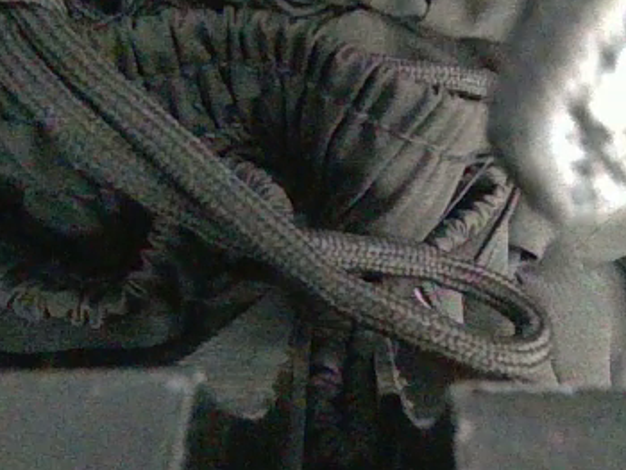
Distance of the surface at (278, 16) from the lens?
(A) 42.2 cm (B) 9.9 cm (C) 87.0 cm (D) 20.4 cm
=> B
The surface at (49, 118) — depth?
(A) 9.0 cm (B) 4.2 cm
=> A
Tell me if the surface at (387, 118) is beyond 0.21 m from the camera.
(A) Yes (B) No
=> B
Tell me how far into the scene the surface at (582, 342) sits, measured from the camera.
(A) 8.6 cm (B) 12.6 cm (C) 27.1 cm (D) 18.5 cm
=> D
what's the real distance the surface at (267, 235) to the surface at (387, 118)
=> 2.6 cm
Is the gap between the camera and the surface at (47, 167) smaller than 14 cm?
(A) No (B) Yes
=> B
